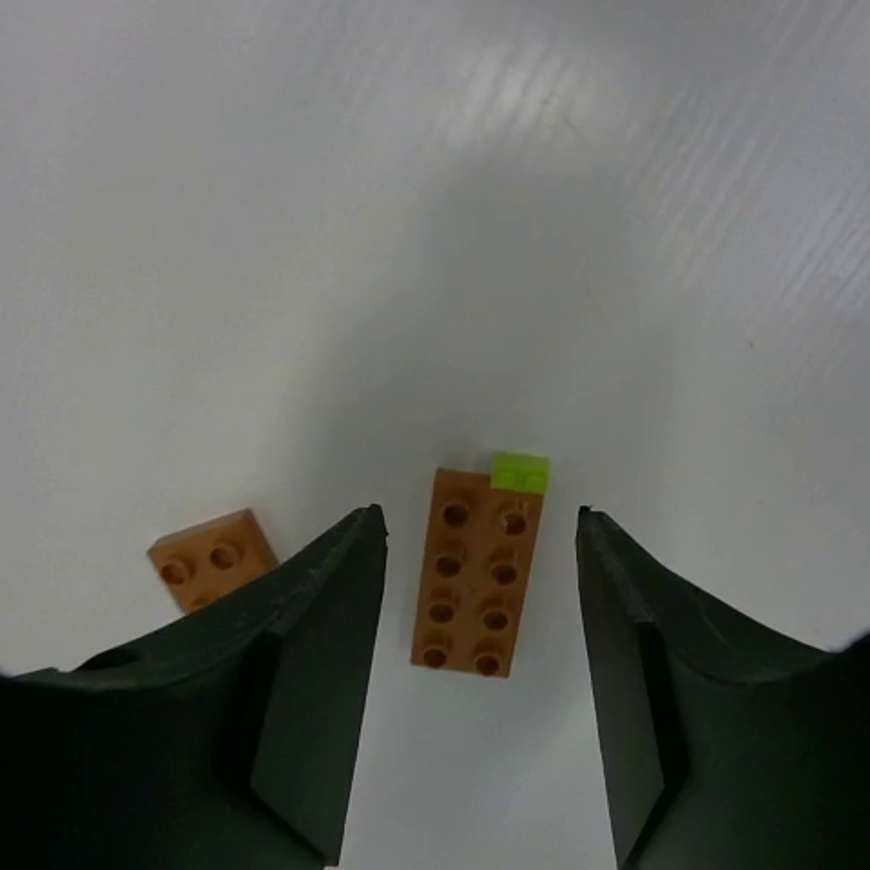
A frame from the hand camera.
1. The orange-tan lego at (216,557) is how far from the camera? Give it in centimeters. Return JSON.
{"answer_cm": 20.9}
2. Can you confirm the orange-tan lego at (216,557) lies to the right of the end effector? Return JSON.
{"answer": false}
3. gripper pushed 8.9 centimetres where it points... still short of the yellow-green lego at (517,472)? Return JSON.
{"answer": false}
